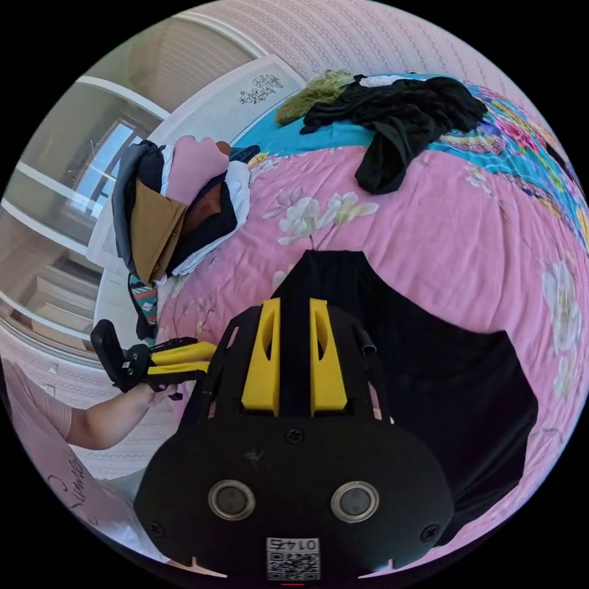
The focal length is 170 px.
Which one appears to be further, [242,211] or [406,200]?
[242,211]

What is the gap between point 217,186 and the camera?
0.347m

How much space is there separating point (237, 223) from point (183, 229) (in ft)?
0.456

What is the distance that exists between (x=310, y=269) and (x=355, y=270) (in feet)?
0.208

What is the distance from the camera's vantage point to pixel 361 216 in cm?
22.6

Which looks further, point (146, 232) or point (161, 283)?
point (161, 283)

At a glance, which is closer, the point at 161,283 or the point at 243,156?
the point at 161,283

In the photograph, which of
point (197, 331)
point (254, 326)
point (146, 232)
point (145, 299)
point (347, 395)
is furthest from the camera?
point (145, 299)

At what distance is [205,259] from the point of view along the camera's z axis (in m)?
0.466

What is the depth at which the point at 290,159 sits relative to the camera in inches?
15.83

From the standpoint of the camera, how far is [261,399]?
0.195 feet

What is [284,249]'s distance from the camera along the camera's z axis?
0.295m

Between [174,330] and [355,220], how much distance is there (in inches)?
22.01

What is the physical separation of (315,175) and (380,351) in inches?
13.91

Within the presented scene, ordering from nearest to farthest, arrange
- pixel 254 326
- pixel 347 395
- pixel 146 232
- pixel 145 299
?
pixel 347 395 < pixel 254 326 < pixel 146 232 < pixel 145 299

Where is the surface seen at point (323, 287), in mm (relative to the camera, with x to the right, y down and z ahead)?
(38, -17, 228)

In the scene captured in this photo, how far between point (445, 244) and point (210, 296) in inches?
17.78

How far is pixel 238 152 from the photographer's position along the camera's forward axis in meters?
0.594

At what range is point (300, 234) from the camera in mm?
284

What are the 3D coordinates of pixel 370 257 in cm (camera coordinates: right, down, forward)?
(9.8, -5.4, 20.5)

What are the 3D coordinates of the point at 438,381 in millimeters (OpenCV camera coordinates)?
(147, 83, 127)

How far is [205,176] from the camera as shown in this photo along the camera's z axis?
0.933 ft

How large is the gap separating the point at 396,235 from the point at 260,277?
0.231 metres
